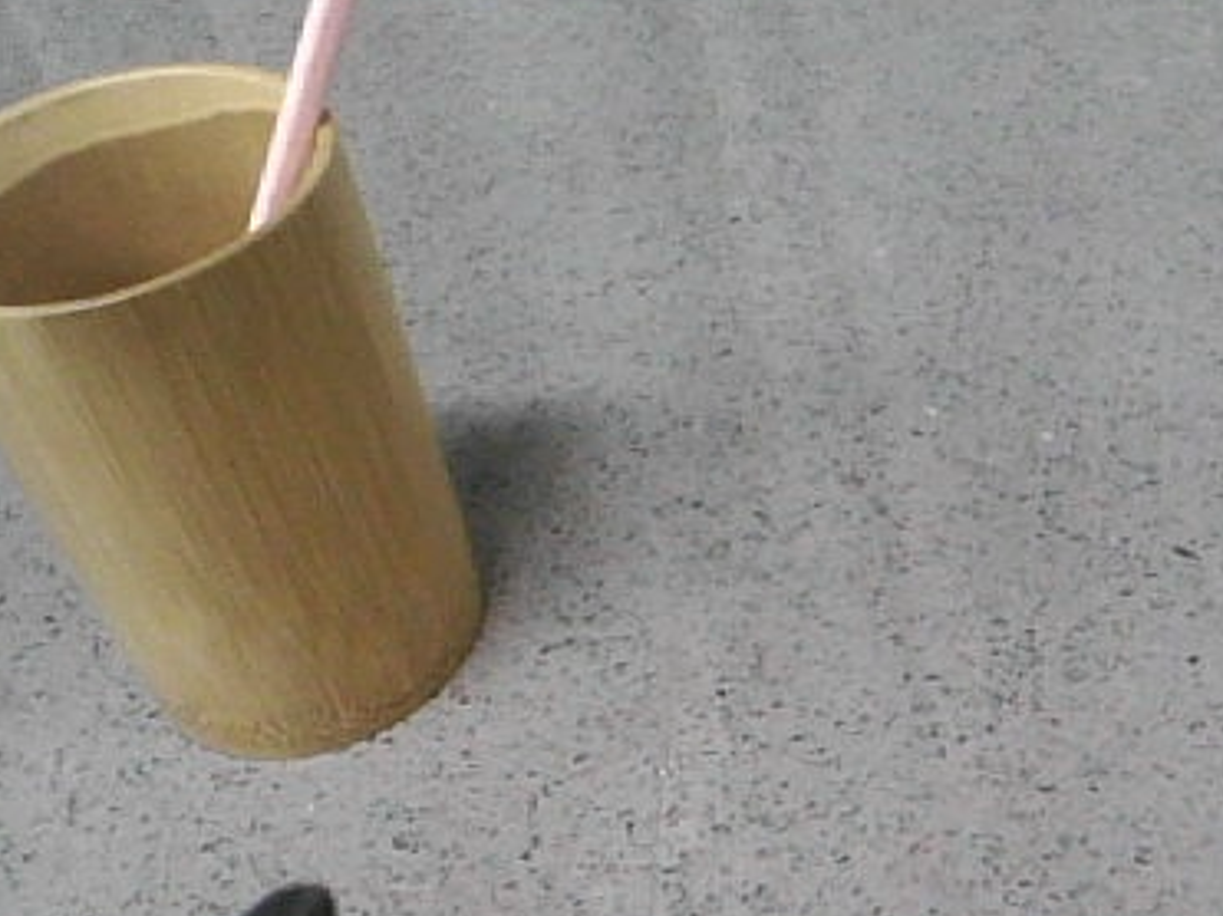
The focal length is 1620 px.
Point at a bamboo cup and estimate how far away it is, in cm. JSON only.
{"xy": [196, 383], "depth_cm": 28.5}
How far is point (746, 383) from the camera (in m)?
0.443
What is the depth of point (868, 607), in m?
0.382
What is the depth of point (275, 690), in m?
0.344
